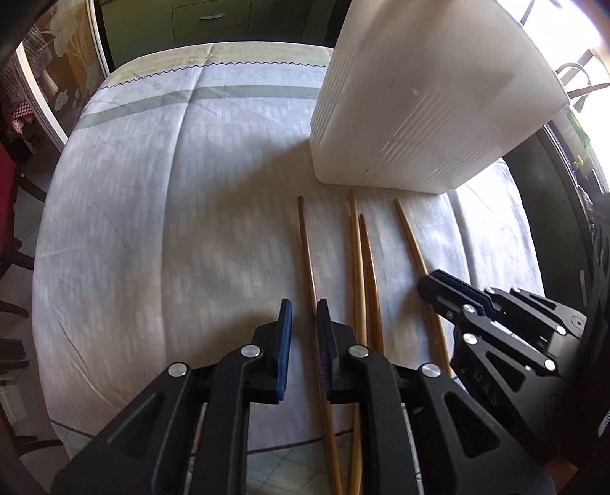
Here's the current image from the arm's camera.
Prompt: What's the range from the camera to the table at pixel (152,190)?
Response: 134 millimetres

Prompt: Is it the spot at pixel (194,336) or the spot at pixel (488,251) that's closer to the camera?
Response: The spot at pixel (194,336)

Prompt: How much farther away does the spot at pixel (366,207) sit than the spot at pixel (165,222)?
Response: 34 millimetres

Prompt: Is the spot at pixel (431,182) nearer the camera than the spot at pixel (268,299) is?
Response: No

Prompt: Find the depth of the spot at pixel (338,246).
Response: 151 millimetres

